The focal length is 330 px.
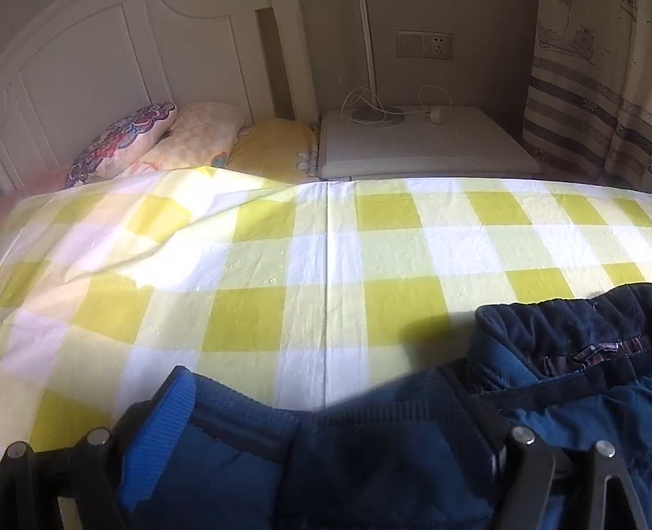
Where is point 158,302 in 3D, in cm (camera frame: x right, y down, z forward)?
(-13.6, 2.9, 24.1)

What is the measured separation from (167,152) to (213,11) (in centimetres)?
45.3

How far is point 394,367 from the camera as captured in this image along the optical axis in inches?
7.52

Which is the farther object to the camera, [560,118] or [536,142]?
[536,142]

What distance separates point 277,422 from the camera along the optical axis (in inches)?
5.66

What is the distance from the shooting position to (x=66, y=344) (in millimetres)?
182

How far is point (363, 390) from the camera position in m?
0.182

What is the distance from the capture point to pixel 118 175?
2.089 feet

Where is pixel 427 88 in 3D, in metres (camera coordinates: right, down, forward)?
(0.319, -0.551, 0.876)

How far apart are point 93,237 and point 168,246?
0.261 feet

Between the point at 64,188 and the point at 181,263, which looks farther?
the point at 64,188

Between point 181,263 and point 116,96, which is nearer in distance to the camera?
point 181,263

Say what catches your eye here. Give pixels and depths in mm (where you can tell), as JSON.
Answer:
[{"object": "blue puffer jacket", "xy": [364, 505]}, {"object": "white nightstand", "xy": [423, 142], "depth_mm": 719}, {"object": "yellow-checked bed sheet", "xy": [311, 263], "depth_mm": 263}, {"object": "white headboard", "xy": [99, 57], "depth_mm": 695}]

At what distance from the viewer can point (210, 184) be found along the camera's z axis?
34.6 cm

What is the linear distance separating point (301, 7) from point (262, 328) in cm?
89.6

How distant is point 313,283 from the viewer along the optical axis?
0.812ft

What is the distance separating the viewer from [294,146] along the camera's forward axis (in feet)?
2.552
